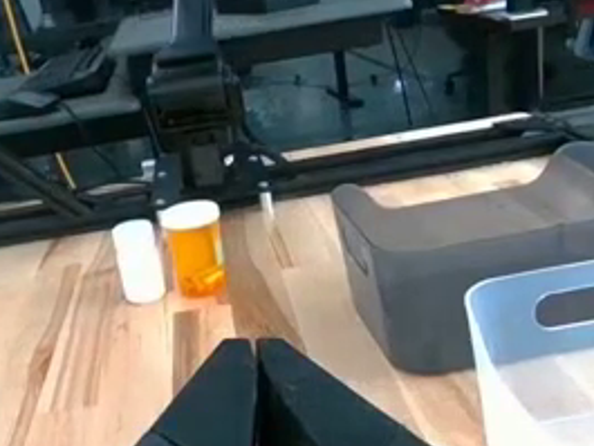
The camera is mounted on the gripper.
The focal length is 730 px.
nearer item, the spot at pixel (x=554, y=254) vs the spot at pixel (x=238, y=355)	spot at pixel (x=238, y=355)
the spot at pixel (x=117, y=209) depth (meters)	0.75
the spot at pixel (x=43, y=299) camera distance (meters)	0.60
viewer distance to the spot at pixel (x=1, y=272) (meters)	0.67
depth at the spot at pixel (x=386, y=364) (meters)	0.46
camera depth of the spot at pixel (x=429, y=391) (meters)	0.42
the spot at pixel (x=117, y=209) / the spot at pixel (x=554, y=254) distance (meters)	0.47
the spot at pixel (x=386, y=364) ↔ the spot at pixel (x=429, y=391) distance (meters)	0.04
